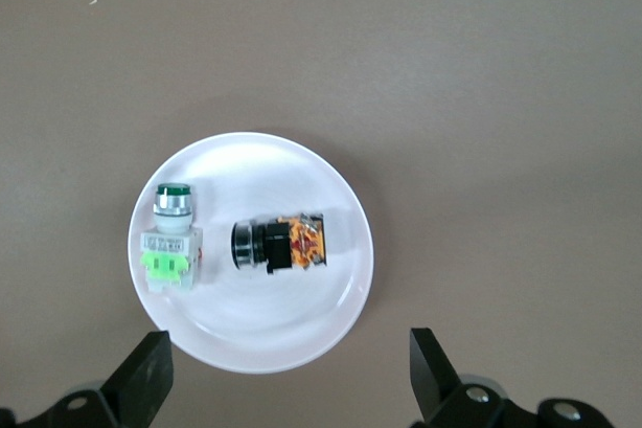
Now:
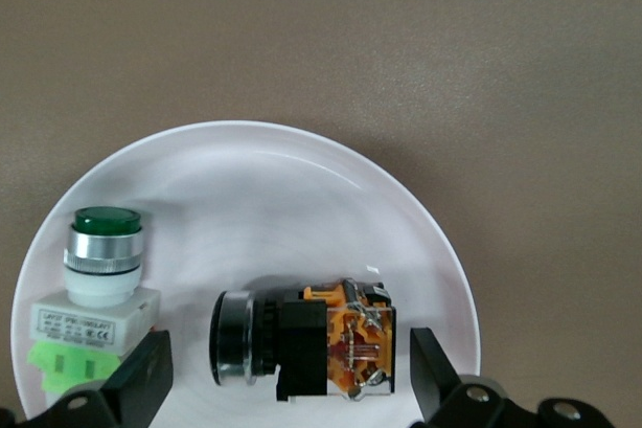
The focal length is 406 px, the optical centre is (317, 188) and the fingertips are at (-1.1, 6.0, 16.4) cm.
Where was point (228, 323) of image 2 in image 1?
[239, 238]
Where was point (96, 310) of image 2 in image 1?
[173, 234]
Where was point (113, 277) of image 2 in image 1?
[179, 217]
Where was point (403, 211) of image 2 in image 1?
[329, 175]
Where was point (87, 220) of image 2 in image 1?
[164, 189]
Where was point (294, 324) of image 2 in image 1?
[272, 235]
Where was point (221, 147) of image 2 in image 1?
[229, 147]
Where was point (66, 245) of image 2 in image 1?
[154, 202]
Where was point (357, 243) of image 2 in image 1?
[307, 193]
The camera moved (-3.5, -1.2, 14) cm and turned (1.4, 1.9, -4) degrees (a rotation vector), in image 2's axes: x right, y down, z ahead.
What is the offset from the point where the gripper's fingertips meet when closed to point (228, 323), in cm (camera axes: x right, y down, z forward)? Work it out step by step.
Same point in image 1: (239, 238)
Lens distortion: small
Corrected for the turn = (239, 238) rotated by (-1.4, -1.9, 4) degrees = (221, 242)
Parallax in y = 242 - 323 = -81 px
Pixels from centre = 242 - 188 = 54 px
Depth = (focal length * move down - pixels from centre * move ahead) / parallax = (406 * (-1.2) - 54 * 14) / (-81) = (-487.2 - 756) / (-81) = -1243.2 / (-81) = 15.3 cm
Right of the camera = (x - centre x) * depth / focal length = (228 - 317) * 15.3 / 406 = -3.4 cm
Down from the camera = (y - centre y) * depth / focal length = (323 - 188) * 15.3 / 406 = 5.1 cm
Offset = (right, down, depth) - fingertips = (-3.4, 5.1, 15.3) - (-1.1, 6.0, 16.4) = (-2.3, -0.9, -1.1) cm
Between the fingers? maybe
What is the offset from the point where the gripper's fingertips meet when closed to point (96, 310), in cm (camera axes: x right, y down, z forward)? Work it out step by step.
Same point in image 1: (173, 234)
Lens distortion: small
Corrected for the turn = (173, 234) rotated by (-1.4, -1.9, 4) degrees = (154, 234)
Parallax in y = 234 - 310 = -76 px
Pixels from centre = 234 - 188 = 46 px
Depth = (focal length * move down - pixels from centre * move ahead) / parallax = (406 * (-1.2) - 46 * 14) / (-76) = (-487.2 - 644) / (-76) = -1131.2 / (-76) = 14.9 cm
Right of the camera = (x - centre x) * depth / focal length = (96 - 317) * 14.9 / 406 = -8.1 cm
Down from the camera = (y - centre y) * depth / focal length = (310 - 188) * 14.9 / 406 = 4.5 cm
Offset = (right, down, depth) - fingertips = (-8.1, 4.5, 14.9) - (-1.1, 6.0, 16.4) = (-7.0, -1.5, -1.5) cm
Between the fingers? no
